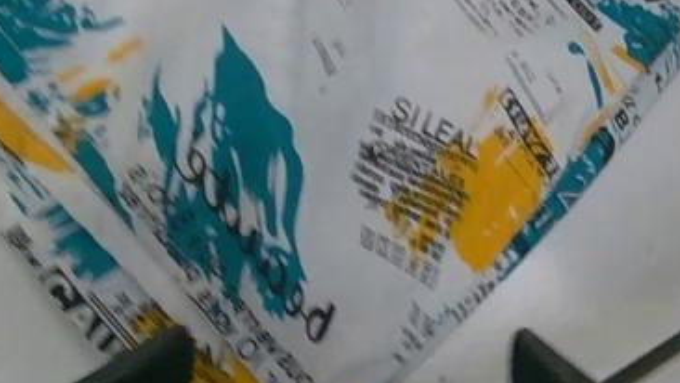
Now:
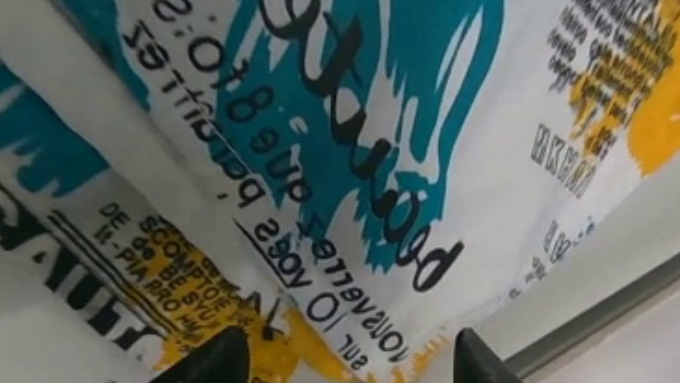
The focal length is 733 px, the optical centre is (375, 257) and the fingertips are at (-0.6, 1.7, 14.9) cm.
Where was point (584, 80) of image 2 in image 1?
[393, 204]
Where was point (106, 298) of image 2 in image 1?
[118, 346]
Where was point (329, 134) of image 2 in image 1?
[227, 233]
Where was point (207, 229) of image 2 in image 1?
[173, 301]
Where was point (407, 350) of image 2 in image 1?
out of view
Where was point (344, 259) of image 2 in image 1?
[251, 310]
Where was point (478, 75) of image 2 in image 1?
[295, 187]
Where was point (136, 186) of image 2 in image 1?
[132, 275]
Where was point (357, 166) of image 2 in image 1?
[244, 248]
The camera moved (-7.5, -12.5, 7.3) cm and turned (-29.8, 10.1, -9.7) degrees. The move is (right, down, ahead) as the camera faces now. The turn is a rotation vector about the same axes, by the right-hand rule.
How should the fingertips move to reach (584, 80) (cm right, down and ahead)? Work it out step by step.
Same point in image 1: (393, 204)
Lens distortion: small
Corrected for the turn = (393, 204) rotated by (29.8, -10.1, 9.7) degrees = (299, -246)
Parallax in y = -246 − 80 = -326 px
Pixels from centre = -246 − 257 = -503 px
Depth = (focal length × move down − pixels from centre × move ahead) ÷ parallax = (733 × (-12.5) − (-503) × 7.3) ÷ (-326) = (-9162.5 − (-3671.9)) ÷ (-326) = -5490.6 ÷ (-326) = 16.8 cm
Right of the camera = (x − centre x) × depth ÷ focal length = (584 − 375) × 16.8 ÷ 733 = 4.8 cm
Down from the camera = (y − centre y) × depth ÷ focal length = (80 − 257) × 16.8 ÷ 733 = -4.1 cm
Offset = (right, down, depth) − fingertips = (4.8, -4.1, 16.8) − (-0.6, 1.7, 14.9) = (5.4, -5.8, 1.9) cm
Between the fingers? no
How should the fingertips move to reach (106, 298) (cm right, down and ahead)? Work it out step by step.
Same point in image 1: (118, 346)
Lens distortion: small
Corrected for the turn = (118, 346) rotated by (29.8, -10.1, 9.7) degrees = (-53, -131)
Parallax in y = -131 − 298 = -429 px
Pixels from centre = -131 − 257 = -388 px
Depth = (focal length × move down − pixels from centre × move ahead) ÷ parallax = (733 × (-12.5) − (-388) × 7.3) ÷ (-429) = (-9162.5 − (-2832.4)) ÷ (-429) = -6330.1 ÷ (-429) = 14.8 cm
Right of the camera = (x − centre x) × depth ÷ focal length = (106 − 375) × 14.8 ÷ 733 = -5.4 cm
Down from the camera = (y − centre y) × depth ÷ focal length = (298 − 257) × 14.8 ÷ 733 = 0.8 cm
Offset = (right, down, depth) − fingertips = (-5.4, 0.8, 14.8) − (-0.6, 1.7, 14.9) = (-4.8, -0.9, -0.1) cm
Between the fingers? maybe
